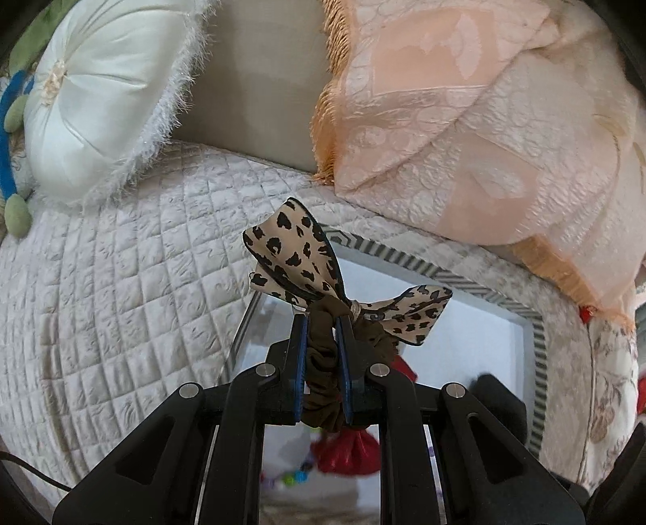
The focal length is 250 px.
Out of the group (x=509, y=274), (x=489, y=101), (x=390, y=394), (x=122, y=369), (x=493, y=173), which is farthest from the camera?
(x=509, y=274)

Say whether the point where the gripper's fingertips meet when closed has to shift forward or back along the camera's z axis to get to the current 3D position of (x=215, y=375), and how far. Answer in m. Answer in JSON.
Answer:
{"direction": "forward", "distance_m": 0.043}

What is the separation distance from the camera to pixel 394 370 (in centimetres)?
7.6

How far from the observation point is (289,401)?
6.6 cm

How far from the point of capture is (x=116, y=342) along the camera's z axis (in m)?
0.162

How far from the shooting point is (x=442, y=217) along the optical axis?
27.0 centimetres

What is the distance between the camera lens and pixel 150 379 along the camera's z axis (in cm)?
15.7

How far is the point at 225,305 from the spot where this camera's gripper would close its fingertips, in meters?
0.110

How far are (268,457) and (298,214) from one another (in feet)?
0.563

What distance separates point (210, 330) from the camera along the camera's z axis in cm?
19.1

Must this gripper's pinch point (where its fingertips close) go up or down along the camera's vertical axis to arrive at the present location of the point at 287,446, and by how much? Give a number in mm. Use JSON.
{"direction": "down", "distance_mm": 101}

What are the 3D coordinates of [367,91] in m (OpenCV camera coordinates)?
(0.042, -0.155, 0.180)

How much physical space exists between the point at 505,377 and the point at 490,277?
138 millimetres

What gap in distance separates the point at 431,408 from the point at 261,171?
1.067ft

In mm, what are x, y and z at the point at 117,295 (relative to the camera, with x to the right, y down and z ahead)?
(-196, 30, 183)

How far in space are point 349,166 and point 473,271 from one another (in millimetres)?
207

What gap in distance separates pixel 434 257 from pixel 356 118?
0.181 m

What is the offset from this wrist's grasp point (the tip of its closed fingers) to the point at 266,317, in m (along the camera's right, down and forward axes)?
(-0.044, 0.009, 0.070)

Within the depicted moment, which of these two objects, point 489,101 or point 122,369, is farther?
point 489,101

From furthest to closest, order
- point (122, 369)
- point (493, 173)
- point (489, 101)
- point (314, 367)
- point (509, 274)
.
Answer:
1. point (509, 274)
2. point (493, 173)
3. point (489, 101)
4. point (122, 369)
5. point (314, 367)

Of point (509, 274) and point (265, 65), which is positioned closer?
point (265, 65)

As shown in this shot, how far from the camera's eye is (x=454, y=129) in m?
0.211

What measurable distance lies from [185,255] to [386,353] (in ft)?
0.663

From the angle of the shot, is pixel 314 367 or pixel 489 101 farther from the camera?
pixel 489 101

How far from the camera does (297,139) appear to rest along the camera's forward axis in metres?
0.301

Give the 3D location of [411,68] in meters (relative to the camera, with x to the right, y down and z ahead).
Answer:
(0.082, -0.177, 0.162)

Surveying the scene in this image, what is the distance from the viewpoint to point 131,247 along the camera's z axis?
0.211m
